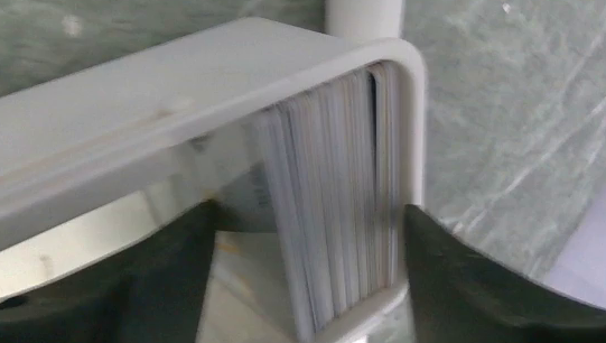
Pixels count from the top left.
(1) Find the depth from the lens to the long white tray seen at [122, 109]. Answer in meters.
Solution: 0.105 meters
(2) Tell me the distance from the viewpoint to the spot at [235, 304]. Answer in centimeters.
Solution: 16.4 centimeters
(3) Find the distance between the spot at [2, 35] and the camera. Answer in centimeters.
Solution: 12.2 centimeters
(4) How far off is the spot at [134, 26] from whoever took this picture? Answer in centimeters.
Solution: 13.8 centimeters
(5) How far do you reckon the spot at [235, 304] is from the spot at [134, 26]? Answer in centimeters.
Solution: 9.2 centimeters
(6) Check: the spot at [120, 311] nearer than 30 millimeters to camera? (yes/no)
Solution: No
